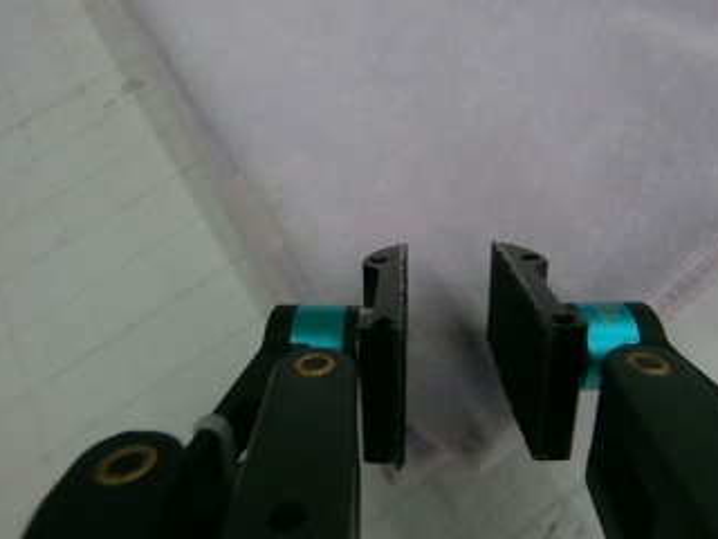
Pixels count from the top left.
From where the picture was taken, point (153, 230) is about 15.0 centimeters away.
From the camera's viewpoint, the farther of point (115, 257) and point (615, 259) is point (115, 257).
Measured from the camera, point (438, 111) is 14.8 centimeters away.
